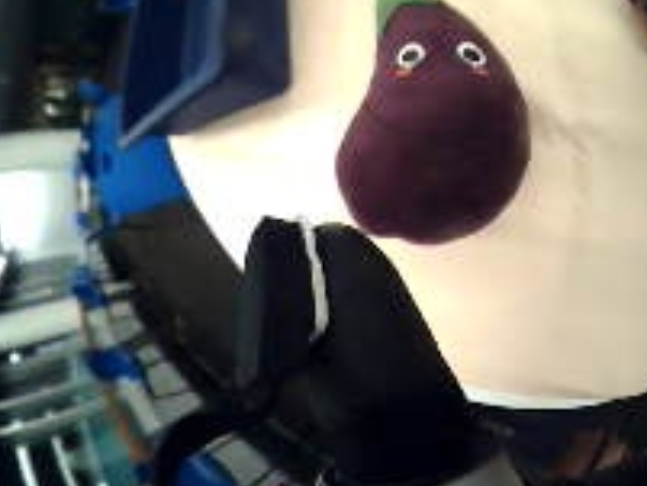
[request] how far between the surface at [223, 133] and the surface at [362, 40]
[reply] Approx. 18.4 centimetres
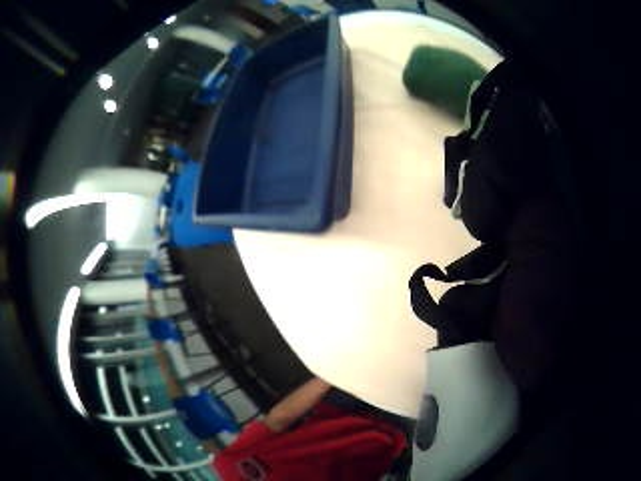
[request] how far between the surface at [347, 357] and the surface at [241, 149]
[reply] Approx. 38.1 centimetres
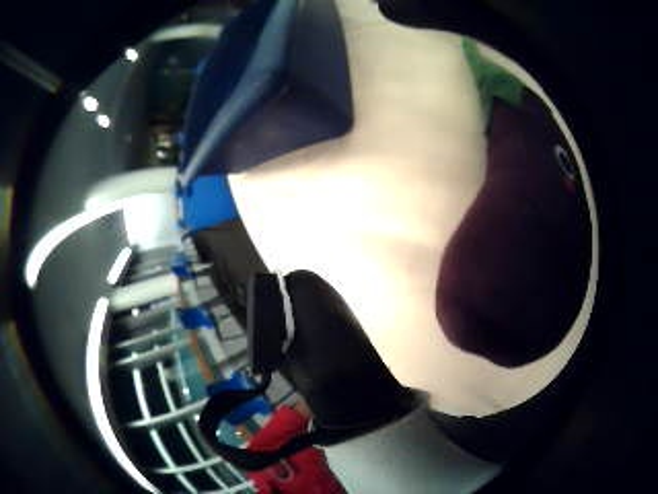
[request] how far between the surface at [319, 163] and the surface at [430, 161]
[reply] Approx. 9.8 centimetres
